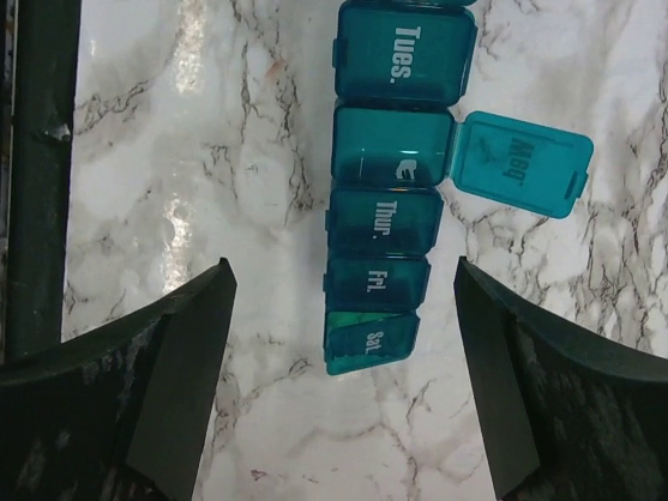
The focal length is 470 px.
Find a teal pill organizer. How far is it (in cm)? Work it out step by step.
Pixel: (397, 52)
Edge pixels: (333, 48), (471, 60)
Span in pixels = √((471 - 333)² + (60 - 48)²) = 139 px
Physical span ≈ 4.0 cm
Distance from the camera = focal length × physical span / span in pixels = 470 × 4.0 / 139 = 13.5 cm
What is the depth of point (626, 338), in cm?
27.4
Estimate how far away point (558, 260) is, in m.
0.26
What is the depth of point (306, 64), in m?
0.23
